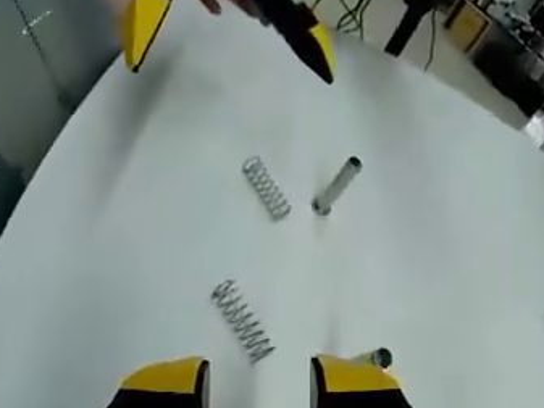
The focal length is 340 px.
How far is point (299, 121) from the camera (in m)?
0.333
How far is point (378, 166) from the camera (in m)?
0.333
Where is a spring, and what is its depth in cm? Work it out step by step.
Position in the image: (228, 299)
Edges: (220, 285), (264, 357)
Apparent size = sqrt((264 - 220)^2 + (357 - 285)^2) = 84 px
True size: about 5.2 cm
Depth = focal length * true size / apparent size = 340 * 5.2 / 84 = 21.0 cm
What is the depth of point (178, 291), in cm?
20.1
